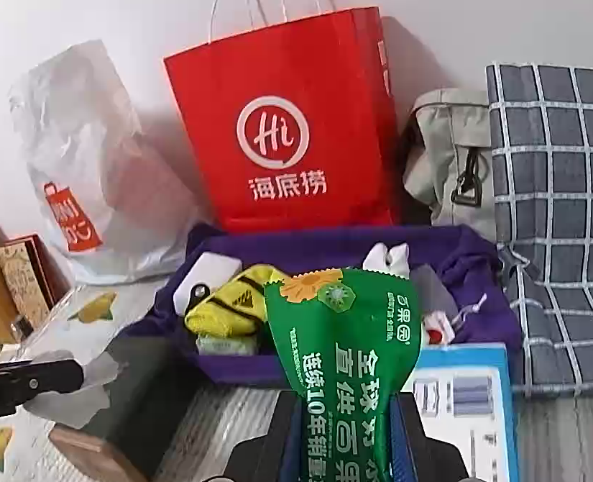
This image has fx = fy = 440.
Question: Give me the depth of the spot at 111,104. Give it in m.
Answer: roughly 0.487 m

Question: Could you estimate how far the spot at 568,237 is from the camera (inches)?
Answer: roughly 13.9 in

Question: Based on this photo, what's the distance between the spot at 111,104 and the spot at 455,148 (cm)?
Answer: roughly 40.0 cm

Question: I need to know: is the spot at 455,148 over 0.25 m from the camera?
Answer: yes

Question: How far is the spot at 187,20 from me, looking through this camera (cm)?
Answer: roughly 55.4 cm

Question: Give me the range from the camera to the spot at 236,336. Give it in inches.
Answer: roughly 15.3 in

